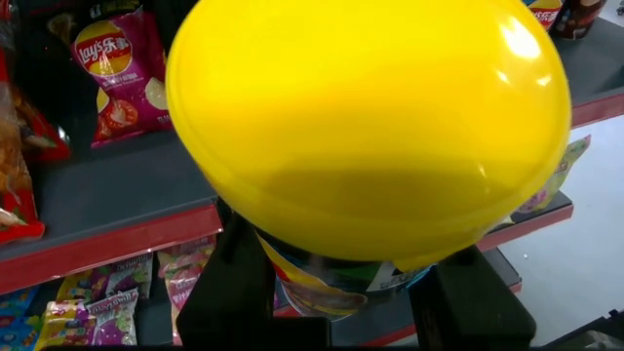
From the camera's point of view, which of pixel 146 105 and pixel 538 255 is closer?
pixel 146 105

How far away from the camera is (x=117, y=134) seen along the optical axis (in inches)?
19.18

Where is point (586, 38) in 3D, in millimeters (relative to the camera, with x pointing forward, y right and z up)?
(639, 562, 295)

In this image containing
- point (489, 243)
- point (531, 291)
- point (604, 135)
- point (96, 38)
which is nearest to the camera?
point (96, 38)

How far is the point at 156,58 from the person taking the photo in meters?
0.484

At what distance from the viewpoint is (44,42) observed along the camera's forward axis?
473mm

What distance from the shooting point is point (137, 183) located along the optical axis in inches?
16.96

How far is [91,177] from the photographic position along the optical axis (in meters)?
0.445

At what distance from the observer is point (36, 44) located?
0.475 meters

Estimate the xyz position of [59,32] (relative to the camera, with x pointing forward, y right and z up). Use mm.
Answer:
(447, -358, 215)

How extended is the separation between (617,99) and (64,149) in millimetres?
881

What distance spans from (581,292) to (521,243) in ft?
0.851

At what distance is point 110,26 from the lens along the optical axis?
44.0 centimetres

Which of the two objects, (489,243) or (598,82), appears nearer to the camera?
(598,82)

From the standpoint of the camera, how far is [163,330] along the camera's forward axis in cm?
69.3

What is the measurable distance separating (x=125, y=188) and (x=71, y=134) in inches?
7.26

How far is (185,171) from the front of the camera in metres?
0.442

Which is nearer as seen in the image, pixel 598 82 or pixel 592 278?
pixel 598 82

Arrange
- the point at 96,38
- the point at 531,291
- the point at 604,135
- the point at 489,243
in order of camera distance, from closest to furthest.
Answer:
the point at 96,38 → the point at 489,243 → the point at 531,291 → the point at 604,135

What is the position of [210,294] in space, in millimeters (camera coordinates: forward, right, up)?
(71, -23, -25)

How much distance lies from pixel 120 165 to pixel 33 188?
4.49 inches

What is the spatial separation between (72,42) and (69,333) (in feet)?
1.998

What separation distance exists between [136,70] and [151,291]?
523 millimetres
